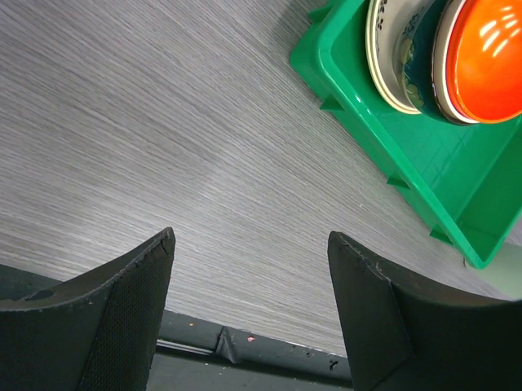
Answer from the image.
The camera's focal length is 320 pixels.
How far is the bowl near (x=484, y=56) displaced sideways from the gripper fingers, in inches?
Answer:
right: 6.8 in
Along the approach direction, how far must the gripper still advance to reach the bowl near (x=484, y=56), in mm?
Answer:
152 mm
